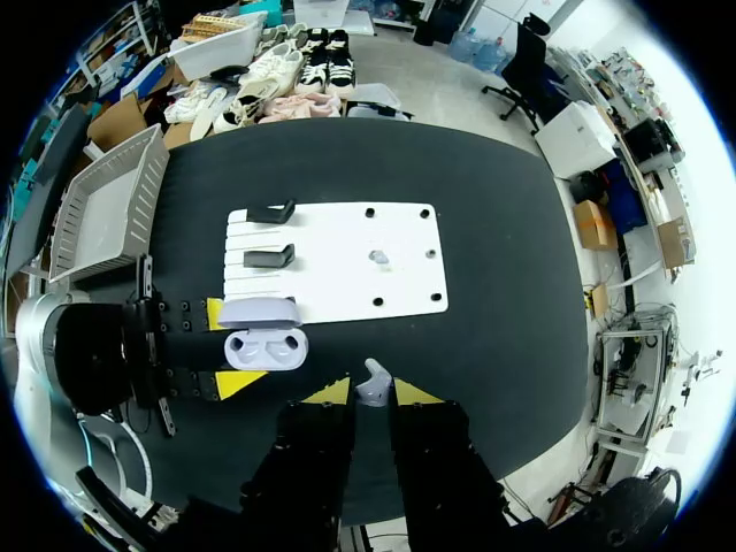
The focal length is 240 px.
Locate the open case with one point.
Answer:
[265,347]

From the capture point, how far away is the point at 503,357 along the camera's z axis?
1.120 feet

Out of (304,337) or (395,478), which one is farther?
(395,478)

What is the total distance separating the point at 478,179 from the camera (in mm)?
380

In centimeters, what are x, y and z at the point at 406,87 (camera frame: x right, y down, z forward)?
(25.4, -153.2, 136.9)

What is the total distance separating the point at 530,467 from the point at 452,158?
6.757 feet

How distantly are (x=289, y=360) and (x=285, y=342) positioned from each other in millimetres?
11

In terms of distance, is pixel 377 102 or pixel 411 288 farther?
pixel 377 102

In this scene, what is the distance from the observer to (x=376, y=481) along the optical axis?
0.282m

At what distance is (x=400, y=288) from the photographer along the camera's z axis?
0.317 meters

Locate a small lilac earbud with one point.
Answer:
(374, 383)

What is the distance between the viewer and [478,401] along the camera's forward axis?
0.326 m

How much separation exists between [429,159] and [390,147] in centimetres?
7.0

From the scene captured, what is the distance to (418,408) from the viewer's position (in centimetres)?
10.1

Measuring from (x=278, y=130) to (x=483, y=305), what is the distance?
0.444 m

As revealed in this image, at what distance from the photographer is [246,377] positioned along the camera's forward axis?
0.415 ft

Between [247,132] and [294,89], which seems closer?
[247,132]

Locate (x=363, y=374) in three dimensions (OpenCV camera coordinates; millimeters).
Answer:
(-12, 111, 300)

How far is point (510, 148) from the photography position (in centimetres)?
42.0
